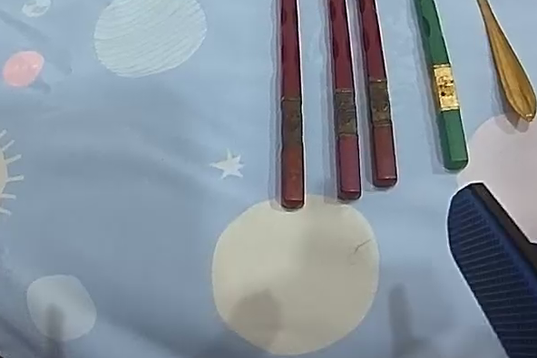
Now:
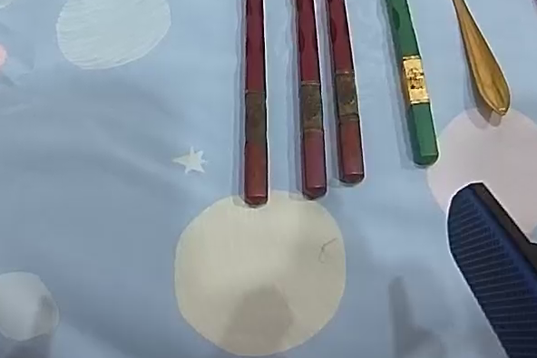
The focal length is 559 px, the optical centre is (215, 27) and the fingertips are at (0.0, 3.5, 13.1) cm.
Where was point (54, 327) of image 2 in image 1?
[93, 328]
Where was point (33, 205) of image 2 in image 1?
[67, 208]
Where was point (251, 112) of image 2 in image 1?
[287, 118]
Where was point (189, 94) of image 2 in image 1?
[224, 100]
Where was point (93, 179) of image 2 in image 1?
[131, 184]
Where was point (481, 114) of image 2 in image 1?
[509, 120]
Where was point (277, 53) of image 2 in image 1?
[311, 61]
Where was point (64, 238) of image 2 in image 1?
[102, 241]
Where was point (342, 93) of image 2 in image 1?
[375, 100]
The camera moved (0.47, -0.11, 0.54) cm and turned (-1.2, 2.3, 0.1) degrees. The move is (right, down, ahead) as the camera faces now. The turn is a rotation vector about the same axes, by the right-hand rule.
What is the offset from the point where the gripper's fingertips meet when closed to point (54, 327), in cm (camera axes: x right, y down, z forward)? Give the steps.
Match in image 1: (93, 328)
Lens distortion: too large to triangulate
Depth by eye: about 15.2 cm
Right of the camera: about -5.0 cm
Down from the camera: about 9.4 cm
Offset = (right, down, depth) - fingertips = (-5.0, 9.4, 15.2) - (0.0, 3.5, 13.1) = (-5.0, 5.9, 2.1) cm
Is that point where the fingertips would close? no
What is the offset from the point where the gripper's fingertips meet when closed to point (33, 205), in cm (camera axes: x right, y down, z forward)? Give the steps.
Match in image 1: (67, 208)
Lens distortion: too large to triangulate
Depth by eye: about 17.8 cm
Right of the camera: about -6.3 cm
Down from the camera: about 6.1 cm
Offset = (right, down, depth) - fingertips = (-6.3, 6.1, 17.8) - (0.0, 3.5, 13.1) = (-6.3, 2.6, 4.7) cm
Is that point where the fingertips would close? no
